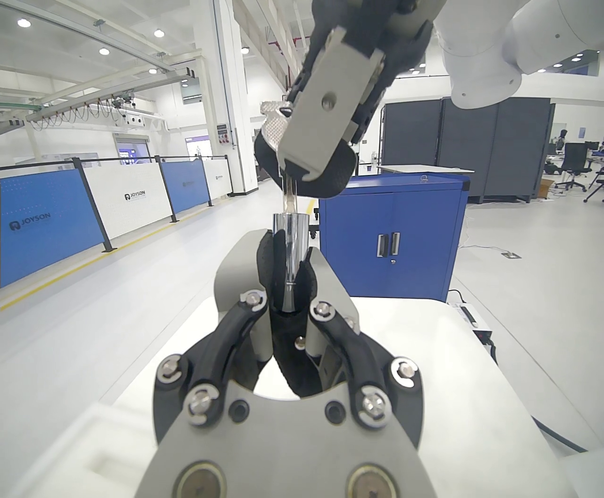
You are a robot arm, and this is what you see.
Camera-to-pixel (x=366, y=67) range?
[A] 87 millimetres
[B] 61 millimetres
A
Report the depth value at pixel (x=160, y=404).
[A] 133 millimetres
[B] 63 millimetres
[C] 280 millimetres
B
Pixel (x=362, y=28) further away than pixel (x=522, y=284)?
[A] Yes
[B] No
B
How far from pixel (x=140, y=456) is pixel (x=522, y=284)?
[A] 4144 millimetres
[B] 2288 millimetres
B
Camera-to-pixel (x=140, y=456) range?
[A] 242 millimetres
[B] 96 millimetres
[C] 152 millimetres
A
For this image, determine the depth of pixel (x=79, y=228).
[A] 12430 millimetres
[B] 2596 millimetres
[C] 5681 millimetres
B
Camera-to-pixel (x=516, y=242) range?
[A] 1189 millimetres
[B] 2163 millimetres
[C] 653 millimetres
B
